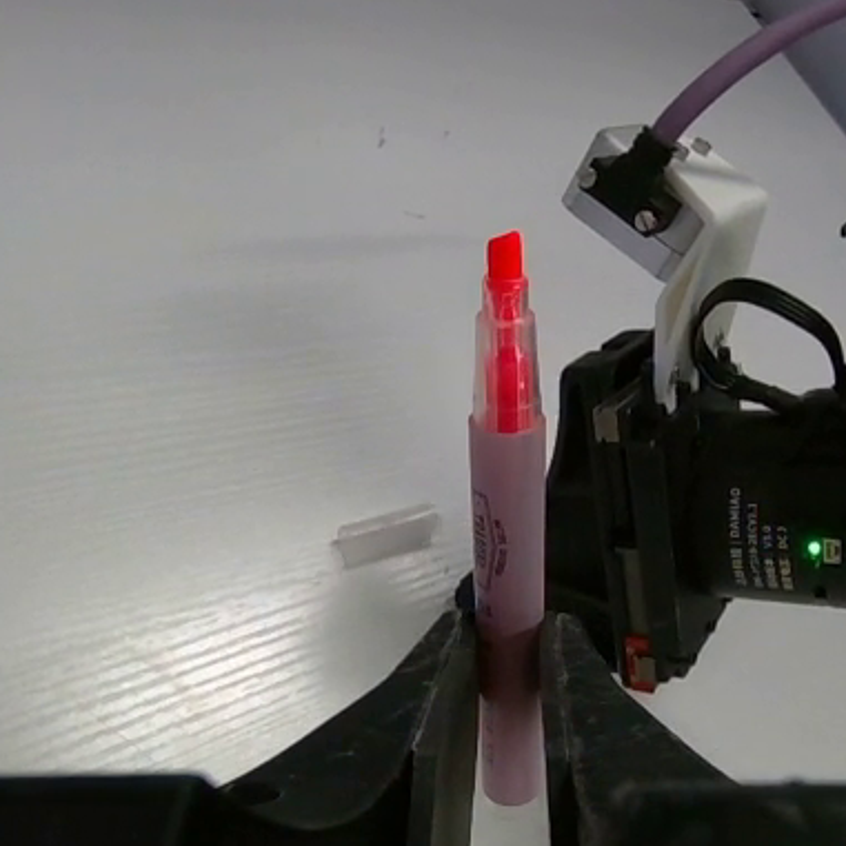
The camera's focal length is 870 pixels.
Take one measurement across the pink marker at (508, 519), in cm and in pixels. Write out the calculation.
Physical span ≈ 1.1 cm
Edge pixels: (474, 519), (542, 519)
Apparent span = 542 - 474 = 68 px
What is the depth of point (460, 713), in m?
0.109
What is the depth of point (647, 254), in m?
0.230
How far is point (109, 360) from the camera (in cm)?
31.2
